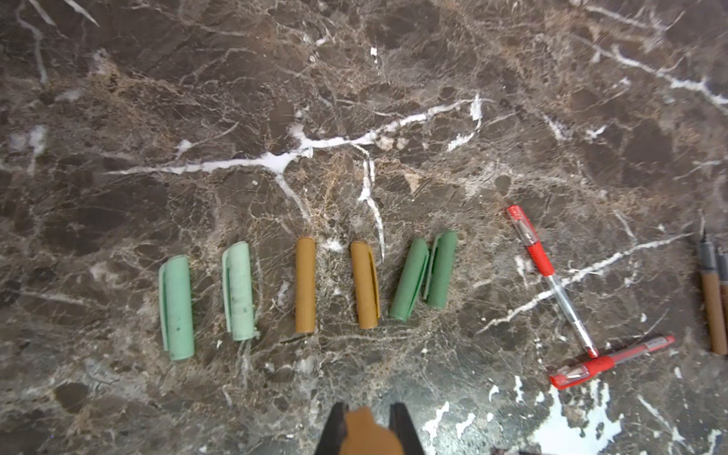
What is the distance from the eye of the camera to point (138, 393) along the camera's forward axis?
184 millimetres

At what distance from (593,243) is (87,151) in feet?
1.314

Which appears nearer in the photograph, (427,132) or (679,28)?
(427,132)

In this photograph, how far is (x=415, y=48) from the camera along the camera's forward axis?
259mm

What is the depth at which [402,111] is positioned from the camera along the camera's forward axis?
249 mm

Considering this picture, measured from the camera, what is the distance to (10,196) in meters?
0.180

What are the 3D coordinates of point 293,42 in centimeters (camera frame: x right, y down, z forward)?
(-5.2, -12.7, 23.3)

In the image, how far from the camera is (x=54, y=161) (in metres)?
0.187

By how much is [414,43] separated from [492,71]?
7.5 cm

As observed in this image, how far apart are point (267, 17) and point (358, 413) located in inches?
9.91

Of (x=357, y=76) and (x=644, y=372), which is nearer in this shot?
(x=357, y=76)

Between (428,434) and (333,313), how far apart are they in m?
0.116

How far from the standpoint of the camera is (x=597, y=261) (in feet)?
0.930

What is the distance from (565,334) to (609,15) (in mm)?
306

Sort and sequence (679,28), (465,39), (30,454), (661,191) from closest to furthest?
(30,454) < (465,39) < (661,191) < (679,28)

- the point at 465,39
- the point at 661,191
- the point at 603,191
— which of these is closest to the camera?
the point at 465,39

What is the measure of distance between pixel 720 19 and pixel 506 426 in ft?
1.652

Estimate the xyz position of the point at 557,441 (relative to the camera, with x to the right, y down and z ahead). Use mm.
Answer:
(168, 174, 253)

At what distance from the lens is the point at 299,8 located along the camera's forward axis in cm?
23.7

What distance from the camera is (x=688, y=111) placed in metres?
0.337

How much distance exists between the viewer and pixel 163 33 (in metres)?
0.211

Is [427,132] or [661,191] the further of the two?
[661,191]

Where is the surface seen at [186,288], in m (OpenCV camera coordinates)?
(-0.109, 0.036, 0.189)
